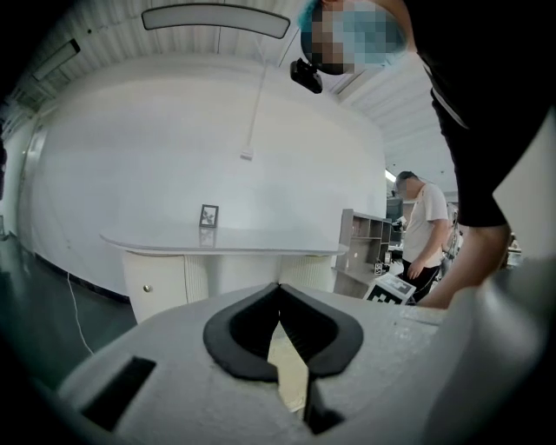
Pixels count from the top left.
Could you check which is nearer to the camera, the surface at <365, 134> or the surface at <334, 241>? It's the surface at <334, 241>.
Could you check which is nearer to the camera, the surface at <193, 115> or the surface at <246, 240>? It's the surface at <246, 240>.
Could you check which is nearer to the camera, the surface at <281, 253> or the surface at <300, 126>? It's the surface at <281, 253>.
